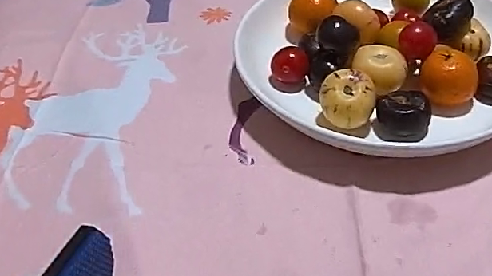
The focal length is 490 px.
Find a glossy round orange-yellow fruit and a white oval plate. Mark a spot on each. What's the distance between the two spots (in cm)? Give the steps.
Glossy round orange-yellow fruit: at (448, 76), depth ≈ 35.3 cm
White oval plate: at (262, 33), depth ≈ 43.0 cm
Difference across the image ≈ 15.0 cm
Depth difference = 43.0 − 35.3 = 7.7 cm
Total distance = √(difference across the image² + depth difference²) = √(15.0² + 7.7²) = 16.9 cm
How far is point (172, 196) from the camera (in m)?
0.31
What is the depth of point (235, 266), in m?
0.27
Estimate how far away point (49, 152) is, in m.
0.34
